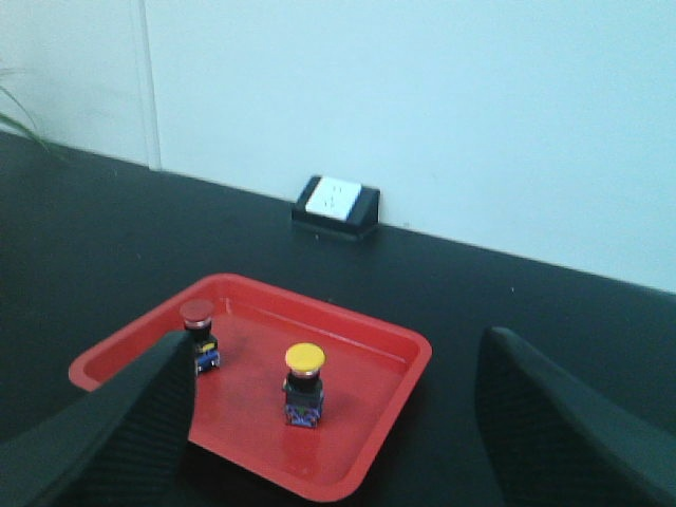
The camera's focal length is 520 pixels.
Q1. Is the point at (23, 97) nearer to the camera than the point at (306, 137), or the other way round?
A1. the point at (306, 137)

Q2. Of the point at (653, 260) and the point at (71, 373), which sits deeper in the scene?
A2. the point at (653, 260)

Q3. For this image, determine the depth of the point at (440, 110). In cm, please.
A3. 88.4 centimeters

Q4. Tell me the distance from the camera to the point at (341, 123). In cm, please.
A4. 98.2 centimeters

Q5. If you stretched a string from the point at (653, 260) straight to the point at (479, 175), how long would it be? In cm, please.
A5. 29.5 centimeters

